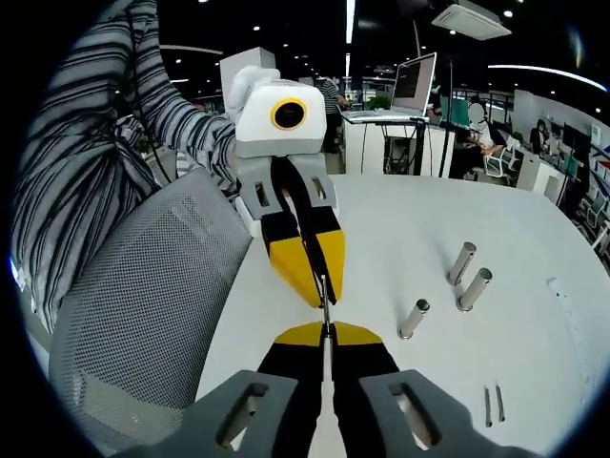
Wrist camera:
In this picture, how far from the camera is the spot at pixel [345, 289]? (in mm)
Looks like 253 millimetres.
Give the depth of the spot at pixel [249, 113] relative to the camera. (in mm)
122 millimetres or so.
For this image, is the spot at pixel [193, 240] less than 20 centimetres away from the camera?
no
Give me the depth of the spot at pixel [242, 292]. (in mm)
256 millimetres or so.
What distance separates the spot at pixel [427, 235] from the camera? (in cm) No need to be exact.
I'd estimate 32 centimetres.
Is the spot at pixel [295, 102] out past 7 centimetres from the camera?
yes
